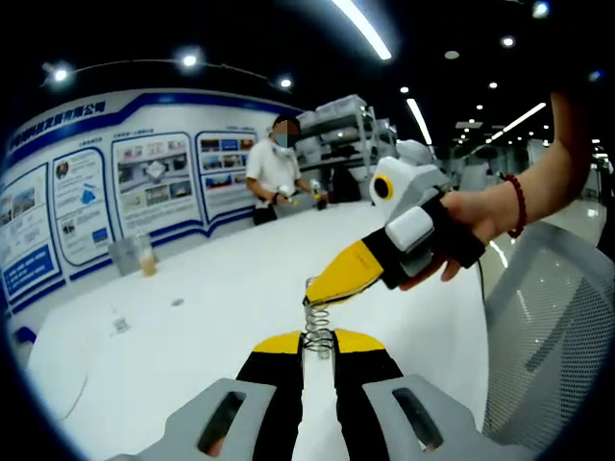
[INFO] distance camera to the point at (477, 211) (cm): 15.1
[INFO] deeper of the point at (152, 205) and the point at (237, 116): point at (237, 116)
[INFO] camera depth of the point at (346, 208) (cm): 146.7
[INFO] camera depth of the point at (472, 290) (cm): 27.9
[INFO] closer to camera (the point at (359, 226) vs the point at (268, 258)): point at (268, 258)
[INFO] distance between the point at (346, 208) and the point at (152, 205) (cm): 188.0
